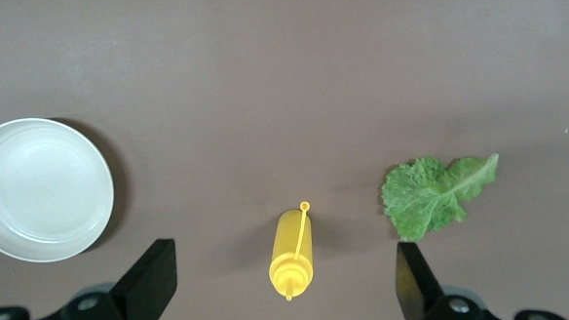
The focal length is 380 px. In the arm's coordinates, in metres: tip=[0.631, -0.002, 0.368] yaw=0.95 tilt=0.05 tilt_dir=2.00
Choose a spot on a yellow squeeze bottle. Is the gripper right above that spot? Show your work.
Yellow squeeze bottle: pixel (290, 271)
Spot straight below the gripper: (297, 136)
Gap right in the image ≈ -0.008 m
Gap up in the image ≈ -0.126 m
Image right, in the arm's axes = (cos(yaw), sin(yaw)) = (cos(0.95), sin(0.95)) = (0.582, 0.813)
Image up, in the arm's axes = (-sin(yaw), cos(yaw)) = (-0.813, 0.582)
Move = gap right · image right + gap up · image up = -0.008 · (0.582, 0.813) + (-0.126) · (-0.813, 0.582) = (0.098, -0.080) m
Target = tip + move = (0.631, -0.002) + (0.098, -0.080) = (0.729, -0.082) m
Distance to move = √(0.098² + (-0.080)²) = 0.127 m
Lined up (within 0.02 m)? 0.127 ≥ 0.02, so no
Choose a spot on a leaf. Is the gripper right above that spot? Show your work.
Leaf: pixel (423, 193)
Spot straight below the gripper: (297, 136)
Gap right in the image ≈ 0.176 m
Gap up in the image ≈ -0.083 m
Image right, in the arm's axes = (cos(yaw), sin(yaw)) = (cos(0.95), sin(0.95)) = (0.582, 0.813)
Image up, in the arm's axes = (-sin(yaw), cos(yaw)) = (-0.813, 0.582)
Move = gap right · image right + gap up · image up = 0.176 · (0.582, 0.813) + (-0.083) · (-0.813, 0.582) = (0.170, 0.095) m
Target = tip + move = (0.631, -0.002) + (0.170, 0.095) = (0.801, 0.093) m
Distance to move = √(0.170² + 0.095²) = 0.195 m
Lined up (within 0.02 m)? 0.195 ≥ 0.02, so no
